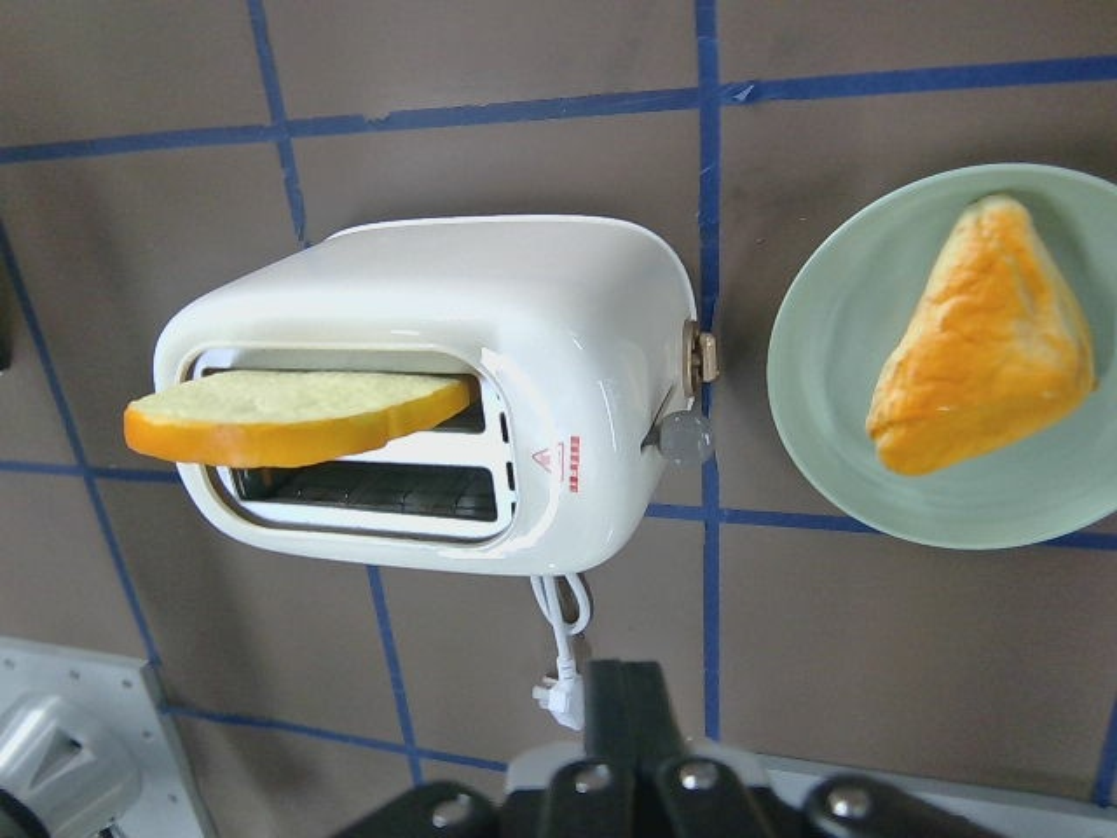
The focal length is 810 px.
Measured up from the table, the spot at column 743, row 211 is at 0.0 cm.
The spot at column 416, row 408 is 18.7 cm above the table.
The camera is 43.0 cm above the table.
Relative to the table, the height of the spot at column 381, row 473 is 12.8 cm.
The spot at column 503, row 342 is 16.2 cm above the table.
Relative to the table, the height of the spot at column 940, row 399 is 4.7 cm.
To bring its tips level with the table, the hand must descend 31.3 cm.
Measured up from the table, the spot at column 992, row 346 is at 4.8 cm.
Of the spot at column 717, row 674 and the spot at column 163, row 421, the spot at column 163, row 421 is higher.
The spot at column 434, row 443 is 15.8 cm above the table.
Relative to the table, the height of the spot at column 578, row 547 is 16.3 cm.
